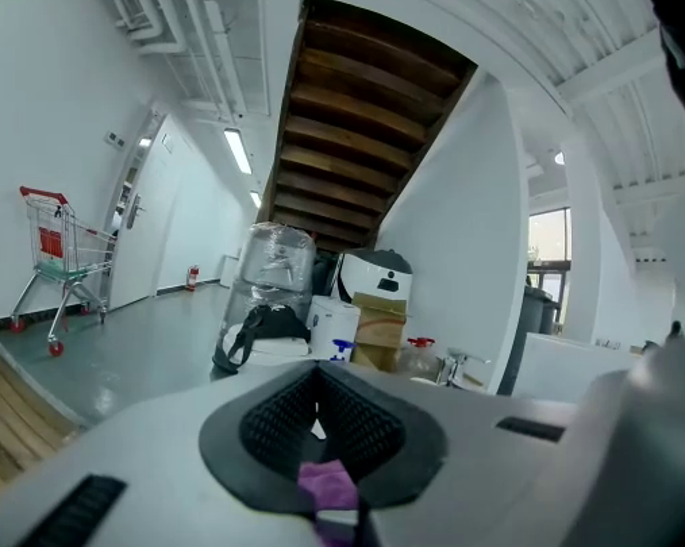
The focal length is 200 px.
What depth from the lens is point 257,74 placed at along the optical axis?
1.331 meters

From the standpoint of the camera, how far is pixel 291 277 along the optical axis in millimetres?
1325

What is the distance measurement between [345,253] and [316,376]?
4.957 feet

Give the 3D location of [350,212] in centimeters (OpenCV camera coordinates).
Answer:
(10.1, -69.8, 228.0)

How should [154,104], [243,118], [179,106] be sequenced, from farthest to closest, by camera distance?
1. [243,118]
2. [179,106]
3. [154,104]

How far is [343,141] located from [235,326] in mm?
1622

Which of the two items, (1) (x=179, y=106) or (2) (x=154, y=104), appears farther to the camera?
(1) (x=179, y=106)

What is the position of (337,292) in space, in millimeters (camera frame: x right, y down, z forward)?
(-39, 142, 1514)

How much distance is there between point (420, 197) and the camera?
5.985 feet

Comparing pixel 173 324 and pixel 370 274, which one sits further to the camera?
pixel 173 324

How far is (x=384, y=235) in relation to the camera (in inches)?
96.79

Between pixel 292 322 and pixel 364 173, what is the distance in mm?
1519

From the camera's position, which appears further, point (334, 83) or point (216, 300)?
point (216, 300)

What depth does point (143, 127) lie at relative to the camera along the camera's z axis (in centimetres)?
105.5

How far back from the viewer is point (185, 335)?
4.849 feet

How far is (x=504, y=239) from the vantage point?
3.115 ft

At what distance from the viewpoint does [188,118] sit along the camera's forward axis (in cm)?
163.9

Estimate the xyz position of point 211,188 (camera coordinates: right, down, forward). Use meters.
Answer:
(-2.264, -1.488, 2.925)

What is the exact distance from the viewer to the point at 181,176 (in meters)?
1.942

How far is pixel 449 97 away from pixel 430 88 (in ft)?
0.545

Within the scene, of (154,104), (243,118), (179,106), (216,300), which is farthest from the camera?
(216,300)

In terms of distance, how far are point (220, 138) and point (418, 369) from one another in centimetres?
376.2

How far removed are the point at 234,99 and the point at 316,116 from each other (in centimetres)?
97.1
